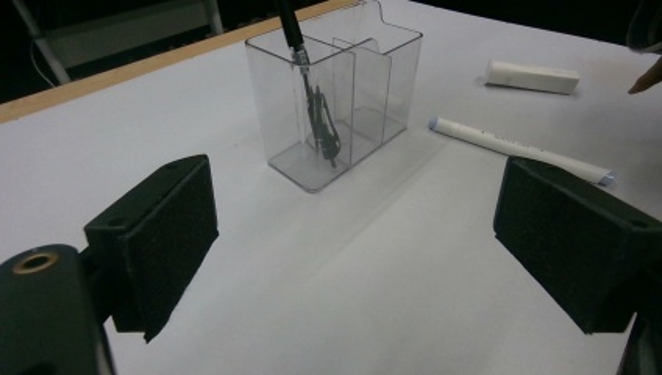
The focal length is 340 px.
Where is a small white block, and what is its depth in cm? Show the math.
Position in the image: (533, 75)
Opposite edges: (485, 72), (578, 84)
Size in pixels = sqrt((578 - 485)^2 + (84 - 72)^2) = 94 px
Real size ≈ 9.5 cm
Depth = focal length * real size / size in pixels = 340 * 9.5 / 94 = 34.4 cm
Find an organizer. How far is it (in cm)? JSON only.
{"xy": [336, 94], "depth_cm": 22.2}
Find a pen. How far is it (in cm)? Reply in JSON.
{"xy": [313, 100], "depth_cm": 21.1}
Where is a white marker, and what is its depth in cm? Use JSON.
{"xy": [516, 147], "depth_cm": 28.4}
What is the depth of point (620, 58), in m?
0.434
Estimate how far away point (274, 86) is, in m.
0.221
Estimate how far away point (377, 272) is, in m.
0.210
